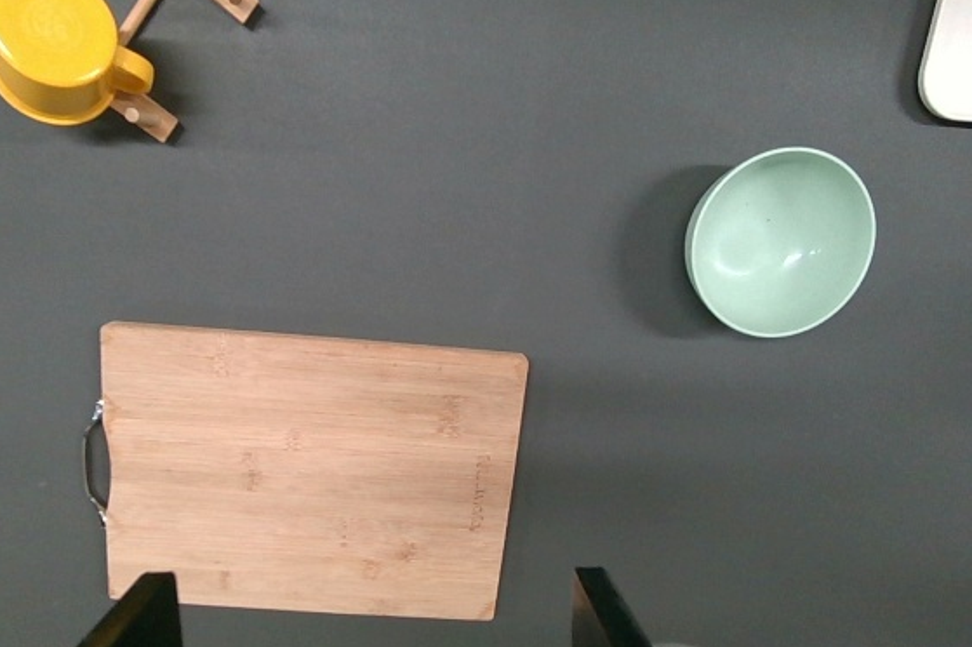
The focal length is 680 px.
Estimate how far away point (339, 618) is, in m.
0.59
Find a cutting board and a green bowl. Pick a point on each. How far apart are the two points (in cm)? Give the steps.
Cutting board: at (308, 473), depth ≈ 55.0 cm
Green bowl: at (781, 233), depth ≈ 52.1 cm
Offset across the image ≈ 41.8 cm
Depth offset = 55.0 − 52.1 = 2.9 cm
Straight-line distance = √(offset across the image² + depth offset²) = √(41.8² + 2.9²) = 41.9 cm
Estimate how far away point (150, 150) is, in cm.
49.4
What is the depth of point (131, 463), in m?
0.54
